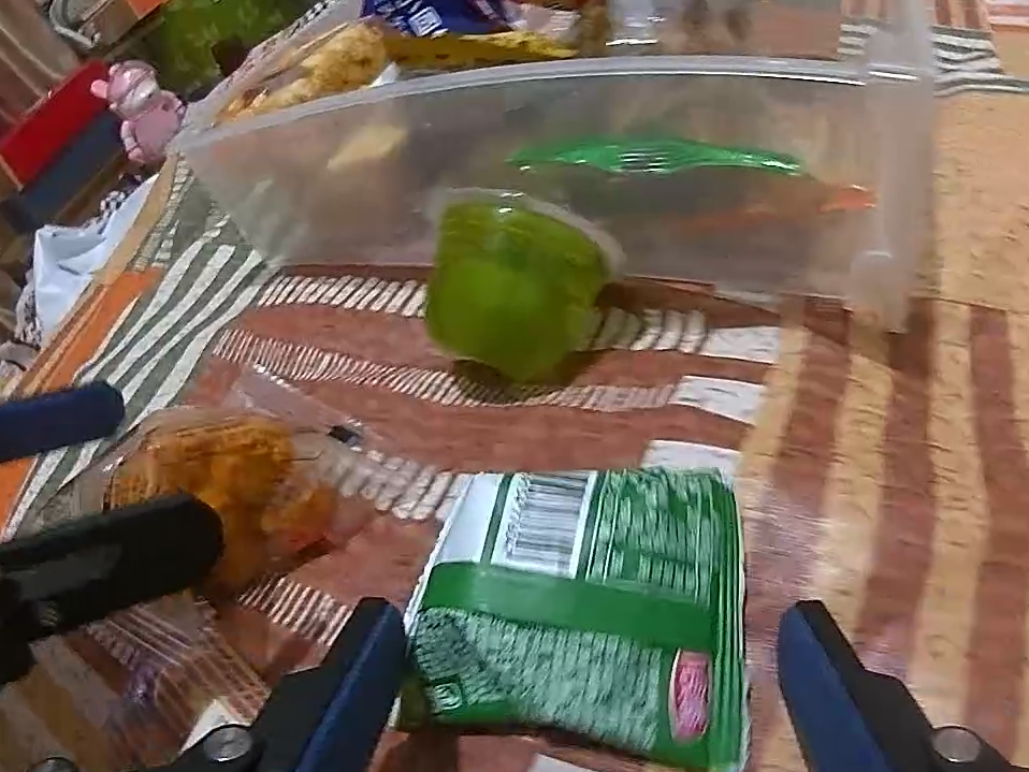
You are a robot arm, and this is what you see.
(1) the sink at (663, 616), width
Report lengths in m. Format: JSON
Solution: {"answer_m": null}
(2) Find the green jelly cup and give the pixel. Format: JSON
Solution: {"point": [517, 296]}
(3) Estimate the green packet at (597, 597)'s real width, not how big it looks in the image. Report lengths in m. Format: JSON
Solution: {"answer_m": 0.060}
